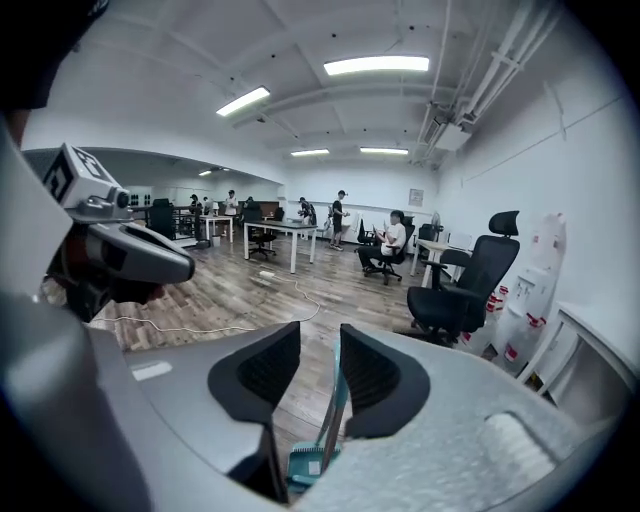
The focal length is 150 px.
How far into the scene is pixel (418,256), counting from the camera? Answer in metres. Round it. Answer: 4.22 metres
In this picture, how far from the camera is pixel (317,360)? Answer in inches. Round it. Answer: 36 inches
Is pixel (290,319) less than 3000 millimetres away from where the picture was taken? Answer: yes
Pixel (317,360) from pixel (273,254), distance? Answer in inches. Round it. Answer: 105 inches
